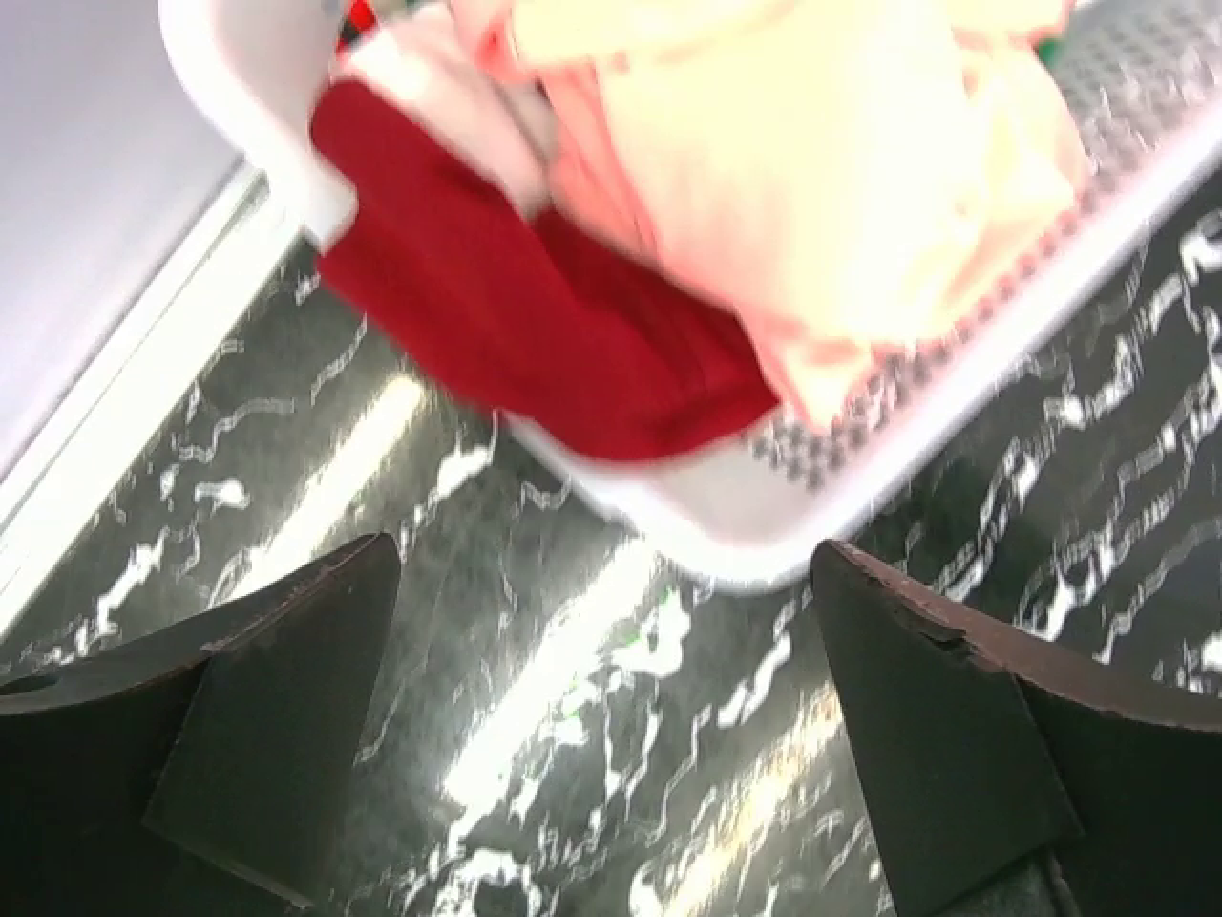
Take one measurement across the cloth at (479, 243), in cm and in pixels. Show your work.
True size ≈ 13.7 cm
Endpoints: (336, 81), (667, 456)
Apparent size = √((667 − 336)² + (456 − 81)²) = 500 px
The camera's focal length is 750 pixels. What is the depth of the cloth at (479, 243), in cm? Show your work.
Depth = focal length × true size / apparent size = 750 × 13.7 / 500 = 20.6 cm
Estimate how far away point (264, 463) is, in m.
0.323
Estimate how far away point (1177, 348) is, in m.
0.367
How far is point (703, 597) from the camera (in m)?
0.354
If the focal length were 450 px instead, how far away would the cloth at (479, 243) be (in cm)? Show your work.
Depth = focal length × true size / apparent size = 450 × 13.7 / 500 = 12.3 cm
